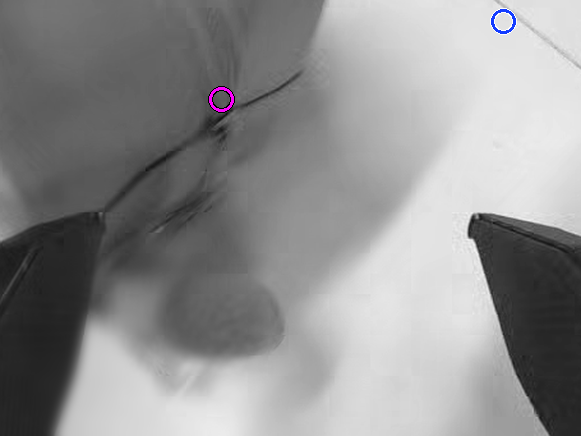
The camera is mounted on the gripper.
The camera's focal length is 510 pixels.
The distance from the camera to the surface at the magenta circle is 12 centimeters.
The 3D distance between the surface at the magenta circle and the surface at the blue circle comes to 23 centimeters.
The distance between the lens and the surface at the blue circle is 29 centimeters.
